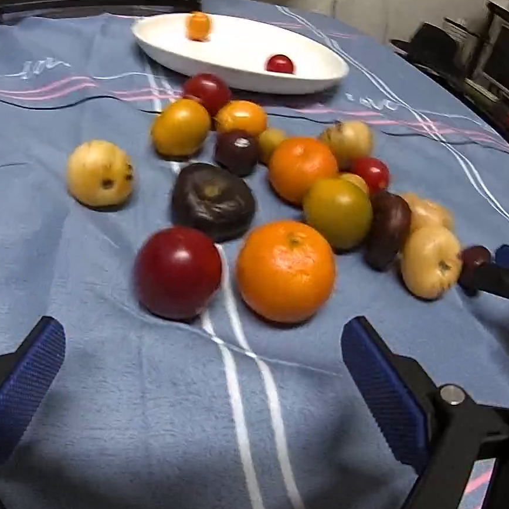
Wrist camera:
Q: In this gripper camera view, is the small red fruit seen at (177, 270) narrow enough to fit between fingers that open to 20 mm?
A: nope
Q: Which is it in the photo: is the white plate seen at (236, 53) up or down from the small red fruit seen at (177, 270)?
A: up
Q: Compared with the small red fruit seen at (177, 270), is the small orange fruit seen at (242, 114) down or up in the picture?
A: up
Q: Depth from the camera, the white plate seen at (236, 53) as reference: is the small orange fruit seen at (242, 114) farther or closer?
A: closer
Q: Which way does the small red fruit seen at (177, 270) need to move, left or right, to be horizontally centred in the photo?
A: right
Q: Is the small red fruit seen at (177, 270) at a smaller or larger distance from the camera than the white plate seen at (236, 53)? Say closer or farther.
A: closer
